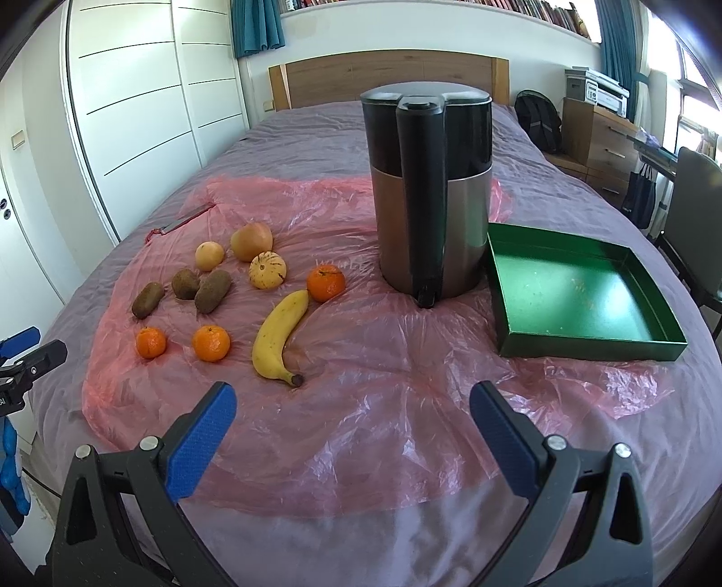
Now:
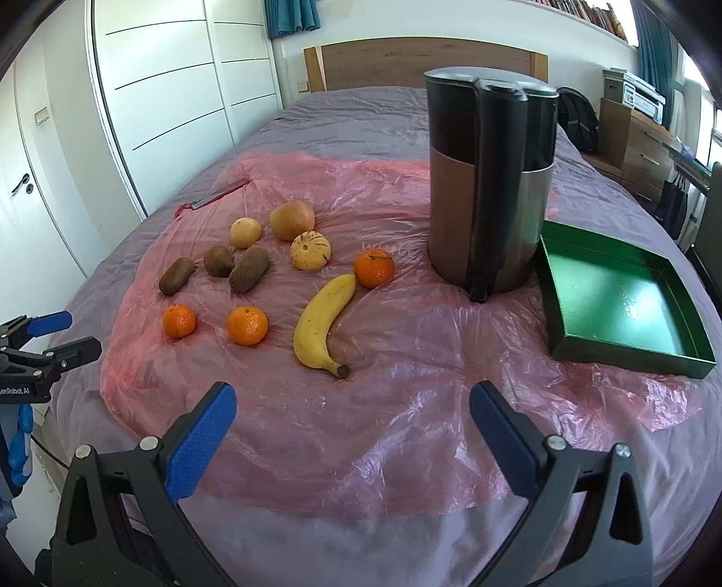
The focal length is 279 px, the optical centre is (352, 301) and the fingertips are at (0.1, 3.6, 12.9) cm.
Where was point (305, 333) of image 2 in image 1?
[261, 347]
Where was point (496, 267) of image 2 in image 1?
[433, 274]
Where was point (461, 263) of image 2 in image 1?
[407, 272]
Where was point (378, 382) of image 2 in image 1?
[327, 389]
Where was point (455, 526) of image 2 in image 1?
[410, 521]
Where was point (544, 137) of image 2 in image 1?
[478, 144]
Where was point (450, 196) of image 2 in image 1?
[391, 209]
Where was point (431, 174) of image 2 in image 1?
[373, 189]
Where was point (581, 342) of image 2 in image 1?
[530, 337]
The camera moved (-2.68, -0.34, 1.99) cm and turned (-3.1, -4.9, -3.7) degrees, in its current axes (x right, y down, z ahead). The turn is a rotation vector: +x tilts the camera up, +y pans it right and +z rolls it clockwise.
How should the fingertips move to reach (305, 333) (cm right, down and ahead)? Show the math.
Match in image 1: (261, 347)
Lens distortion: too large to triangulate
Depth by eye ≈ 26.0 cm
Right of the camera = (x − centre x) × depth / focal length = (305 − 352) × 26.0 / 279 = -4.4 cm
Down from the camera = (y − centre y) × depth / focal length = (333 − 301) × 26.0 / 279 = 3.0 cm
Offset = (right, down, depth) − fingertips = (-4.4, 3.0, 26.0) − (0.1, 3.6, 12.9) = (-4.5, -0.6, 13.1) cm
Would the fingertips close on that exact spot? no
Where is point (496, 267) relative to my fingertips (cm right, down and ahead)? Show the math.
Match in image 1: (433, 274)
Lens distortion: too large to triangulate
Depth by eye ≈ 20.2 cm
Right of the camera ≈ 11.6 cm
Down from the camera ≈ -2.7 cm
Offset = (right, down, depth) − fingertips = (11.6, -2.7, 20.2) − (0.1, 3.6, 12.9) = (11.5, -6.3, 7.3) cm
Would the fingertips close on that exact spot? no
